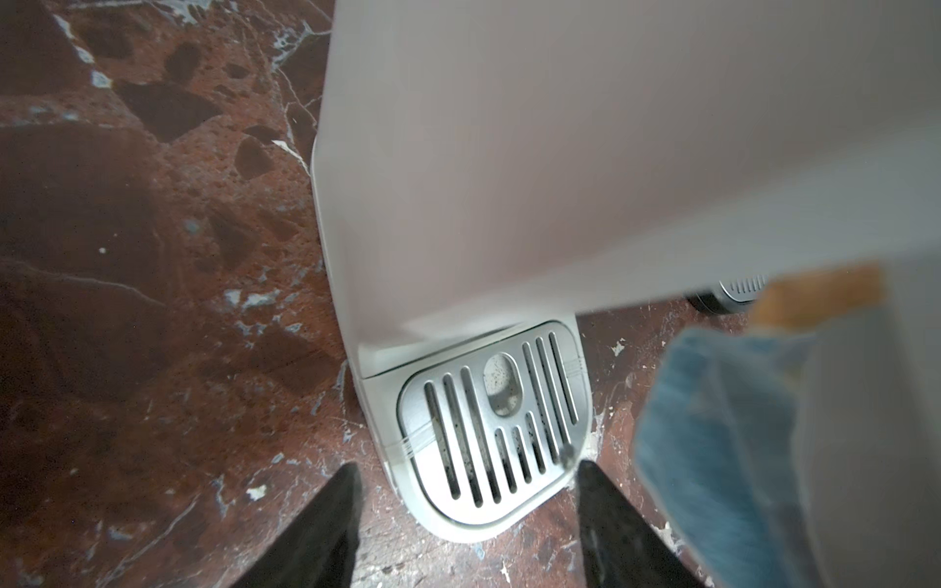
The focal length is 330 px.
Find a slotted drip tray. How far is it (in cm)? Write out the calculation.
Pixel: (501, 403)
Edge pixels: (474, 350), (533, 508)
Size in the image = √((533 - 474)² + (508 - 350)²) = 169 px
Actual size ≈ 8.1 cm
Depth = focal length × actual size / size in the image = 330 × 8.1 / 169 = 15.8 cm
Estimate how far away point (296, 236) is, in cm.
14.9
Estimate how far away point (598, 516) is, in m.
0.077
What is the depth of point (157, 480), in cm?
11.7
